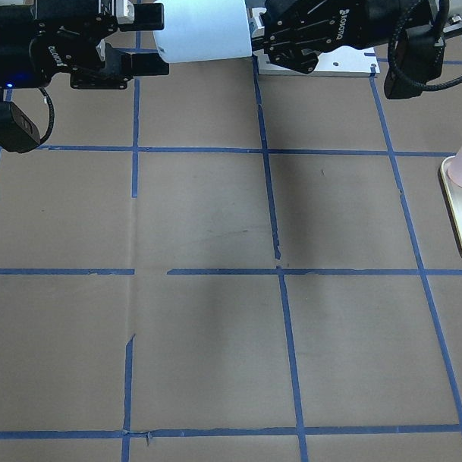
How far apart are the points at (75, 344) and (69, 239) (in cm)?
17.3
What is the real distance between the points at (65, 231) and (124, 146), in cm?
19.8
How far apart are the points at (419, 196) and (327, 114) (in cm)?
23.0
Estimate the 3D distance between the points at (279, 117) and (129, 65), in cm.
54.9
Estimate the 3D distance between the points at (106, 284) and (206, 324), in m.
0.170
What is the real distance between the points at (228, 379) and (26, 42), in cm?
55.3
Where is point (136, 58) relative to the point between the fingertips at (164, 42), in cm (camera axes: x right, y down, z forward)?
-2.9, 0.4, 4.5
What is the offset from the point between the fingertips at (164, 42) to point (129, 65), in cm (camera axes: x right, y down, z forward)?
-3.6, 1.1, 4.5
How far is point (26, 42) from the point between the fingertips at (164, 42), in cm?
12.3
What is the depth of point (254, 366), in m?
0.790
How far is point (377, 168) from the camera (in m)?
0.978
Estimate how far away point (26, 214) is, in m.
0.899
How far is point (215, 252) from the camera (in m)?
0.873
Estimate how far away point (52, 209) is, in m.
0.903
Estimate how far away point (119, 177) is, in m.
0.940
